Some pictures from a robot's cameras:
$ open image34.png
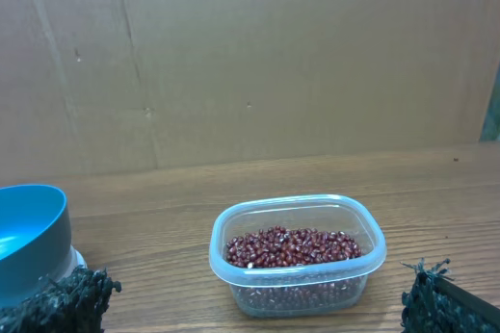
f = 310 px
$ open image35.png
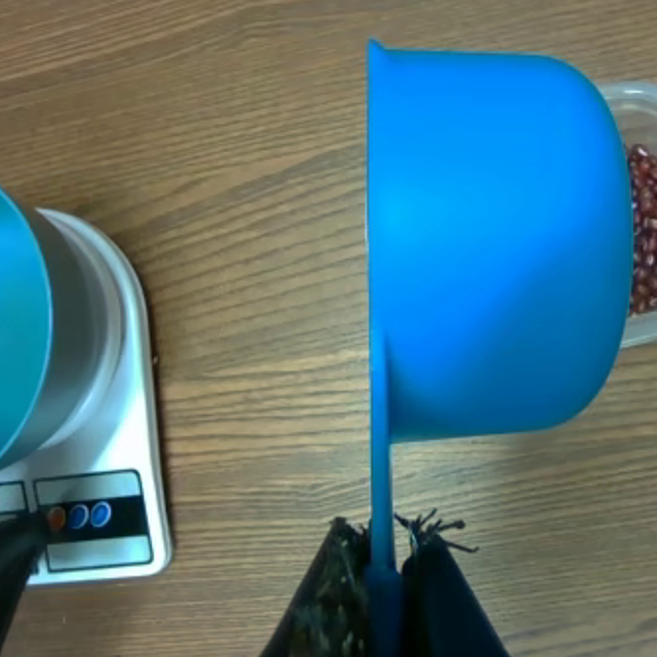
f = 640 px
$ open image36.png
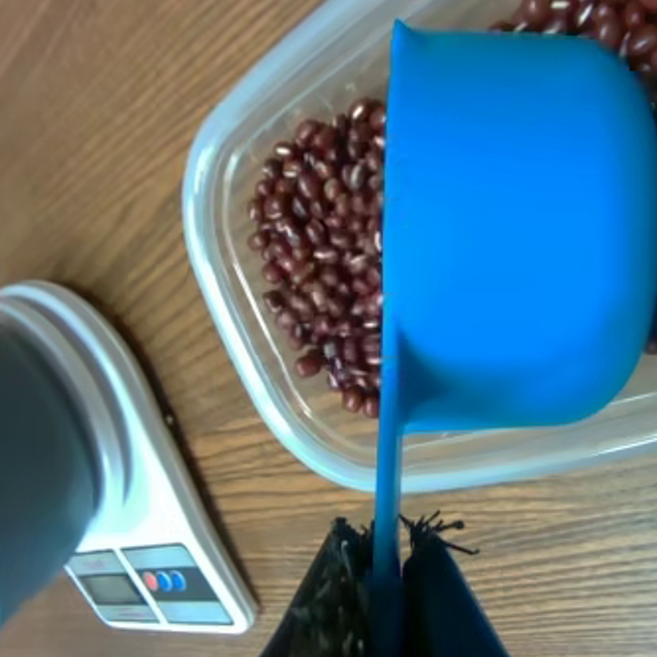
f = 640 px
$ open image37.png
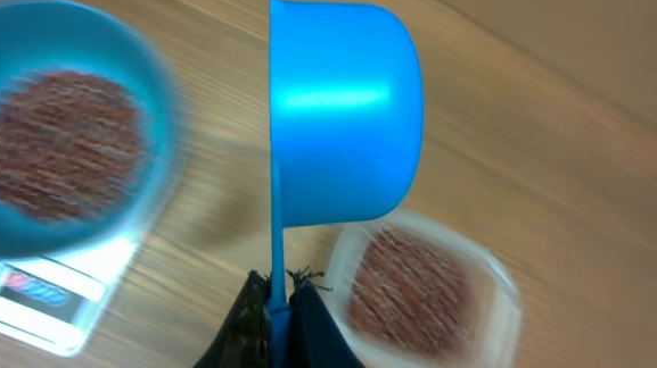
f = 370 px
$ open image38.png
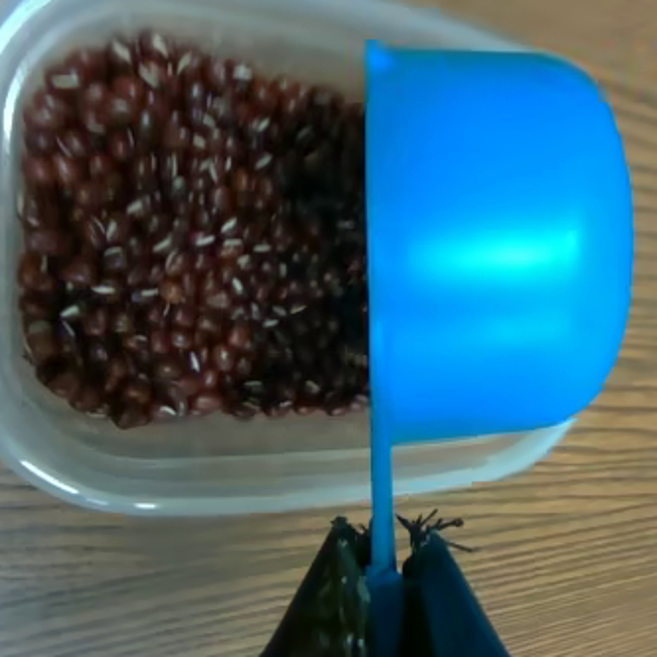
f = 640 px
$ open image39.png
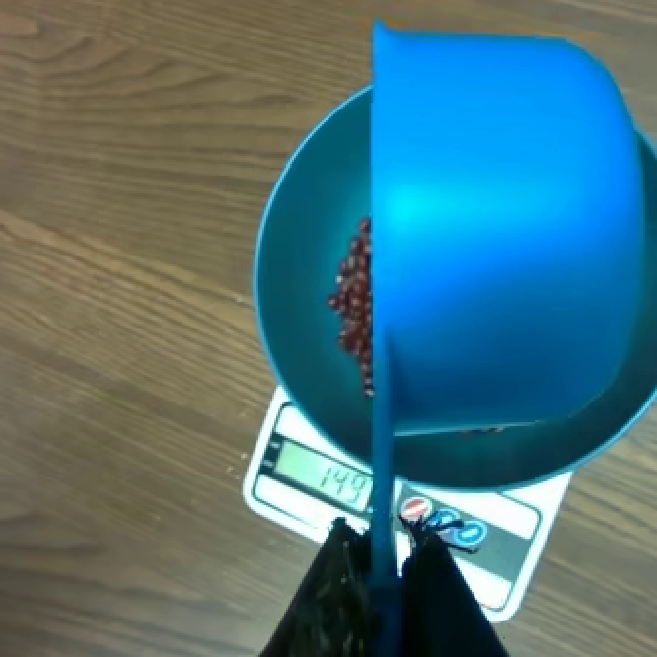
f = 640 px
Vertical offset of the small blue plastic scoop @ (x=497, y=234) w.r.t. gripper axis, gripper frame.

Up by 4 cm

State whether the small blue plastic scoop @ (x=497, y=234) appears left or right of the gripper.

Right

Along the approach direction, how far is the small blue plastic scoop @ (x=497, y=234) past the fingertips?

2 cm

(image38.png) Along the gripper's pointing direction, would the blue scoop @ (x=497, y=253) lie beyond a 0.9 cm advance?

Yep

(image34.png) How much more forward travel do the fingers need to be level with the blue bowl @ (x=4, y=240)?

22 cm

